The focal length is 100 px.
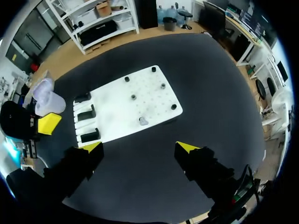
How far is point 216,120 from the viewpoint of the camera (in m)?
0.210

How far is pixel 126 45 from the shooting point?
333mm

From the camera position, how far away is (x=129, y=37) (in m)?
1.470

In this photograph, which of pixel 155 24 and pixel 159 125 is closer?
pixel 159 125

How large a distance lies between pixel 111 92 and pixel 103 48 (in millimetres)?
1710

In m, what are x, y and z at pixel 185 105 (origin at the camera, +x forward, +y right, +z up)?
(0.232, 0.106, 0.007)

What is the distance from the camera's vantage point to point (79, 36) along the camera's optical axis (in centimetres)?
121.3

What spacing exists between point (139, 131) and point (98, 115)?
0.117 m

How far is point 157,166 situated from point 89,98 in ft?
0.841

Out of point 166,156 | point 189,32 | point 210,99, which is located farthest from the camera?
point 189,32

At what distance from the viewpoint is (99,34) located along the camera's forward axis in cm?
131.0

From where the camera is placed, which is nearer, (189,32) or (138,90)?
(138,90)

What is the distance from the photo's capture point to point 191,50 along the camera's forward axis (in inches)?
11.46

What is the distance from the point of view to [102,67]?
307 mm

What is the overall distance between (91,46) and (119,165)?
2119 millimetres

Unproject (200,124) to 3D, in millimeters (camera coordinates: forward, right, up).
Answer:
(214, 141, -37)

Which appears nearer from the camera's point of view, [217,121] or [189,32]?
[217,121]

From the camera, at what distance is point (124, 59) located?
1.002 feet

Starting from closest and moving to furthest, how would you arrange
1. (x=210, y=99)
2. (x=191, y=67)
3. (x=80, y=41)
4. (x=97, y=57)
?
(x=210, y=99), (x=191, y=67), (x=97, y=57), (x=80, y=41)

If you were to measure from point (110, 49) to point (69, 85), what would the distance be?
22.1 cm

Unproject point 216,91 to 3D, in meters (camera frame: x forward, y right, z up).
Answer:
(0.234, 0.218, 0.053)

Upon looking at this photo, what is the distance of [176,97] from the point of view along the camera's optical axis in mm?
237

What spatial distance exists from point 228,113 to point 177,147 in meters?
0.242
